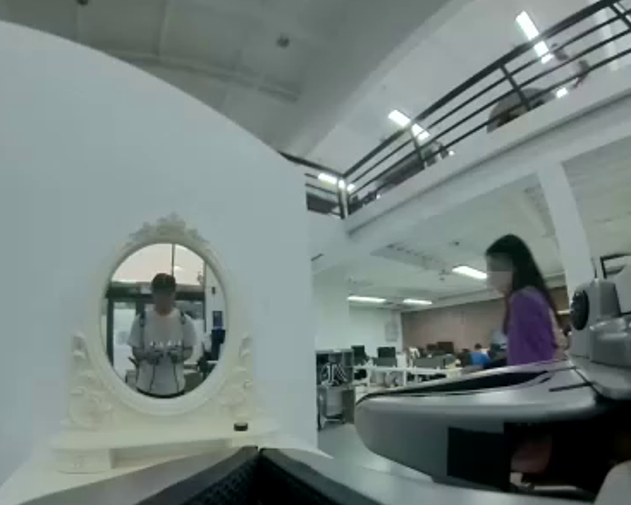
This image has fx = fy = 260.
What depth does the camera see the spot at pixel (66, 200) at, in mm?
672 mm
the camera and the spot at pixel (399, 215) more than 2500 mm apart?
Yes
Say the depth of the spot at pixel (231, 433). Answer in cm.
64.6 cm
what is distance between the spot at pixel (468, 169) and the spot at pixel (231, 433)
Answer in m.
2.903 m
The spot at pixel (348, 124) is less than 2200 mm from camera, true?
No
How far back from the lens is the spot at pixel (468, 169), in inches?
98.3 in
